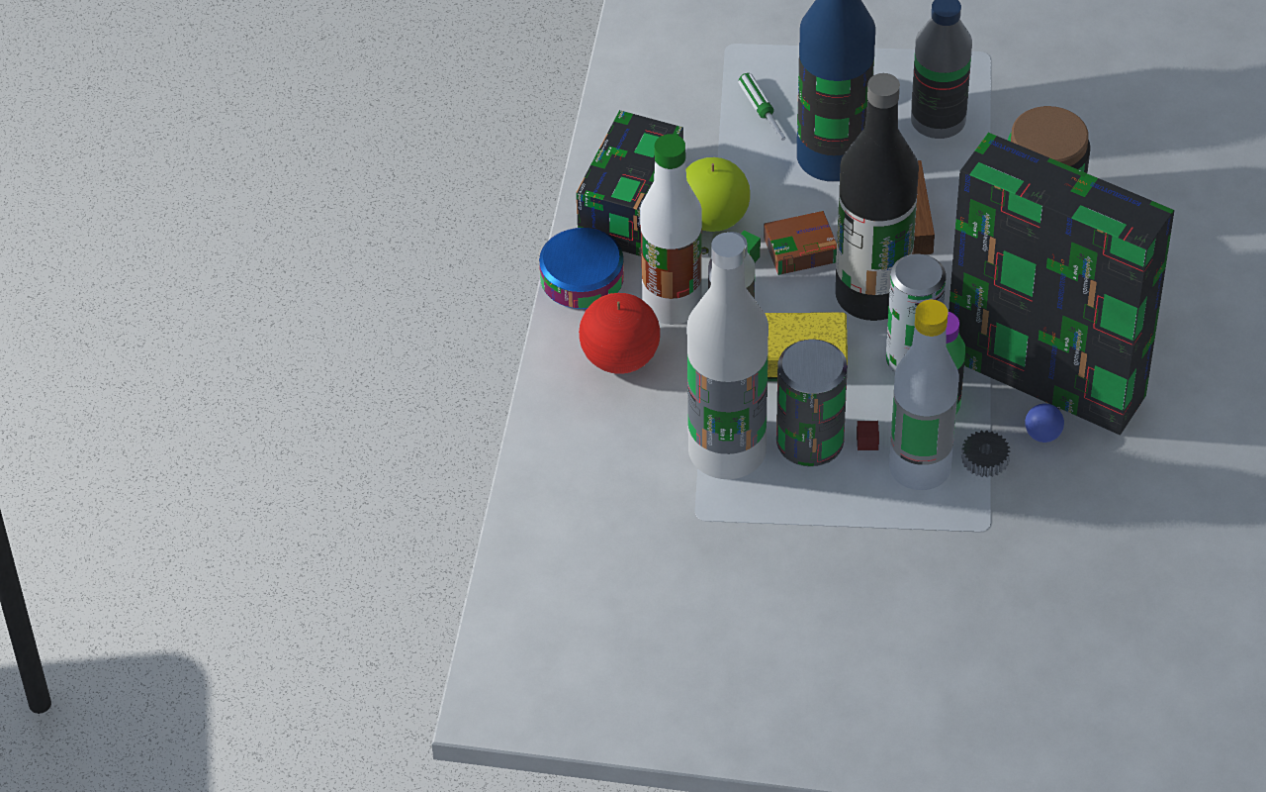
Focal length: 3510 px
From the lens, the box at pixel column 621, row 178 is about 3.5 meters away.
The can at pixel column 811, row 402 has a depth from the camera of 3.3 meters.
